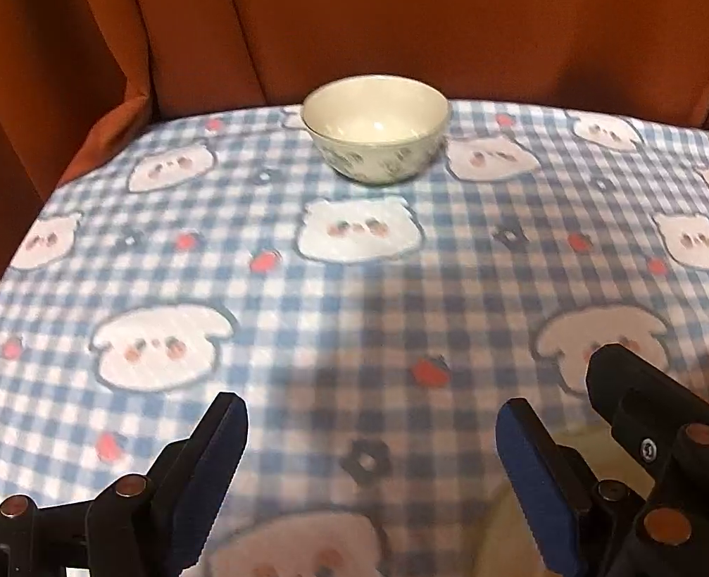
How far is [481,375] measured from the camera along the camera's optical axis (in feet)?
0.881

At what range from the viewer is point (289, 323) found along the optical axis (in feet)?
0.985

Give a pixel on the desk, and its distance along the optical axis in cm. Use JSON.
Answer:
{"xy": [329, 358], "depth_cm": 28.2}

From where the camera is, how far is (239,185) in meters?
0.398

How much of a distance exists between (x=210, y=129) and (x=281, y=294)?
267 millimetres

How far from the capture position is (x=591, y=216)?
0.352 m

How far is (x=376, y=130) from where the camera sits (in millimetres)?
390

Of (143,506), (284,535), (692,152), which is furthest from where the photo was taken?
(692,152)

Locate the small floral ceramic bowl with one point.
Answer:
(375, 138)

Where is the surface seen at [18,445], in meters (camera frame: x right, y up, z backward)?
(-0.258, -0.120, -0.241)

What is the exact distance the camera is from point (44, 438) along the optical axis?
9.68 inches

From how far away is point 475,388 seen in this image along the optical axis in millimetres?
263

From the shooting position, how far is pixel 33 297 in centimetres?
32.8

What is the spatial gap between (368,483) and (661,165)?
0.472 metres

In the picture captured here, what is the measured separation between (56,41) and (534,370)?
2.025 ft

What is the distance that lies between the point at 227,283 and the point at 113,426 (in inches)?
5.45

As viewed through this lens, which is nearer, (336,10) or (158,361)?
(158,361)

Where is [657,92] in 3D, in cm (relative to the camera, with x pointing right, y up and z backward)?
(39.0, 25.4, -41.6)

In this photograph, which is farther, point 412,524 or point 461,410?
point 461,410
